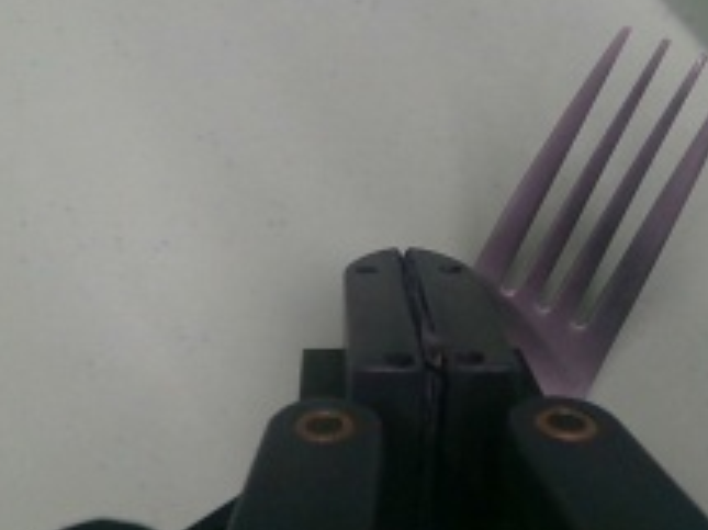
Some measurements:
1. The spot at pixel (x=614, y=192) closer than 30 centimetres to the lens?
Yes.
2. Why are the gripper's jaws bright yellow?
The gripper's jaws are not yellow; they are black or very dark grey.
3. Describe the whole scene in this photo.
A dark robotic gripper with closed jaws reaches in from the bottom of the view over a pale, lightly speckled surface. On the right, partly hidden behind the gripper, lies a fork with a purplish metallic sheen, its four tines pointing toward the upper right.
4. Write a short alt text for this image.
A black robot gripper hovers over a pale surface beside a purplish fork.
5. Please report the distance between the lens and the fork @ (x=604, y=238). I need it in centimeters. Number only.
11.8
